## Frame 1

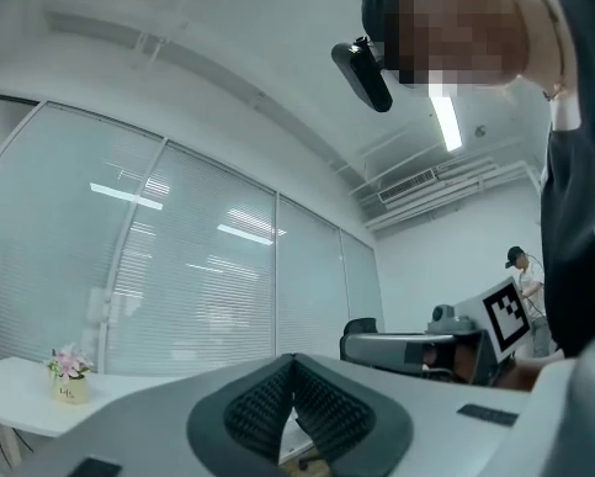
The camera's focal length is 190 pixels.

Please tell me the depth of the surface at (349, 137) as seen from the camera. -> Approximately 2.40 m.
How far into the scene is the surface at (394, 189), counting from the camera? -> Approximately 2.67 m.
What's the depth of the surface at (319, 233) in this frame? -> Approximately 2.14 m.
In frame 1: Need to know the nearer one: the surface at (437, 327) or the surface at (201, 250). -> The surface at (437, 327).
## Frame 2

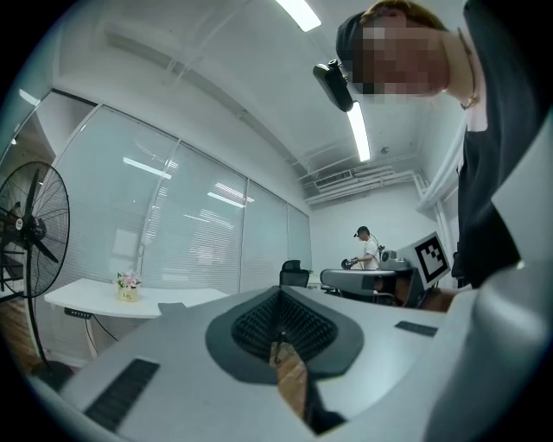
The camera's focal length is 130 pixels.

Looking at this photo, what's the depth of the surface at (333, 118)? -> Approximately 1.87 m.
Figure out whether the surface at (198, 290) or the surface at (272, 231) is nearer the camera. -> The surface at (198, 290).
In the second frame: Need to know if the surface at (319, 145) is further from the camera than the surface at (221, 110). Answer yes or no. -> Yes.
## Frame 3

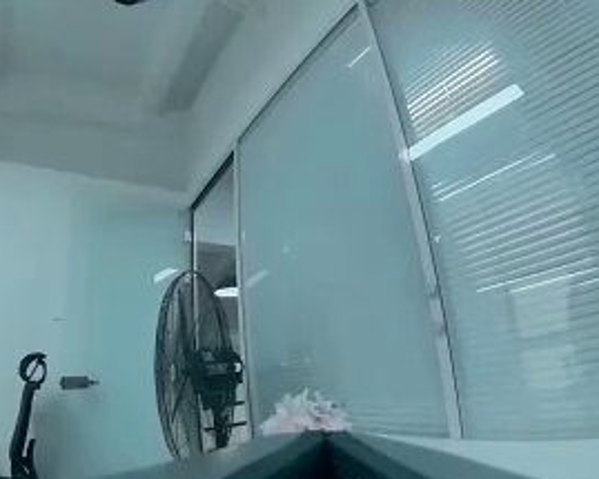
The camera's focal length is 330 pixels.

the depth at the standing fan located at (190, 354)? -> Approximately 1.22 m.
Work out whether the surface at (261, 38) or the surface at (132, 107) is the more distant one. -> The surface at (132, 107).
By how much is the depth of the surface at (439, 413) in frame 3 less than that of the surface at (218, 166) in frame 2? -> 0.84 m.
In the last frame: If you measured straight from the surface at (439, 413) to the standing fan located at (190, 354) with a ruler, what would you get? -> Approximately 0.92 m.
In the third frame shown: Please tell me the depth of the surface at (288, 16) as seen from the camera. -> Approximately 1.73 m.
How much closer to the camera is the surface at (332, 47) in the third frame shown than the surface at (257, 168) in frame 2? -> 0.81 m.
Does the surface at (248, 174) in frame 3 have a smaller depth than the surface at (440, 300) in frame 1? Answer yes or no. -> Yes.
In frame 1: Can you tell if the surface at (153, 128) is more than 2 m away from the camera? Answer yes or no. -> No.
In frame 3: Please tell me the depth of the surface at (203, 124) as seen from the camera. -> Approximately 2.66 m.
